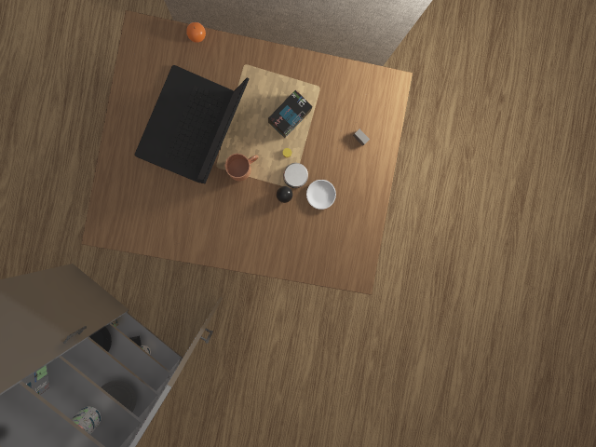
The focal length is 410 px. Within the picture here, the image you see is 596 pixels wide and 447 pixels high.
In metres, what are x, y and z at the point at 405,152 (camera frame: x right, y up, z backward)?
(0.584, 0.387, -2.222)

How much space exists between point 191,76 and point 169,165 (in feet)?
1.011

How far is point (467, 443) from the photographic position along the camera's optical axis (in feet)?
7.415

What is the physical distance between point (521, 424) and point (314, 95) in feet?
7.034

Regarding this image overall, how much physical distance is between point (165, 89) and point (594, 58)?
7.734 feet

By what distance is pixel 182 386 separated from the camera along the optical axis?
7.017 ft

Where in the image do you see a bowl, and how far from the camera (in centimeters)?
(320, 194), 142.9 centimeters

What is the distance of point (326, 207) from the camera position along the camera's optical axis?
1416 millimetres

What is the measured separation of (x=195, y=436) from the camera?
2.146 metres

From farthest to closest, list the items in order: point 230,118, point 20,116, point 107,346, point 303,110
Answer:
1. point 20,116
2. point 107,346
3. point 303,110
4. point 230,118

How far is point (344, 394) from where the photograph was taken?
220.5 cm

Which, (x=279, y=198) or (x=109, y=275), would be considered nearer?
(x=279, y=198)

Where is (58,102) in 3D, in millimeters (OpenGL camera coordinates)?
(-1220, 613, -2081)

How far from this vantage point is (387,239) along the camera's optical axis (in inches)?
87.30

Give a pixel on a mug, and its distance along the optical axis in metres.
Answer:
[239,166], 1.406 metres

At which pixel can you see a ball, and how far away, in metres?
(284, 194), 1.366 metres

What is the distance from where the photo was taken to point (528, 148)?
2.275 meters

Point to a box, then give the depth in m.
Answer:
(290, 114), 1.359 m

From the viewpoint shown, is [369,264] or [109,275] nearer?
[369,264]

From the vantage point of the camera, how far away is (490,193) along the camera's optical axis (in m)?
2.260

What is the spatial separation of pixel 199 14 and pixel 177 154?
834 millimetres
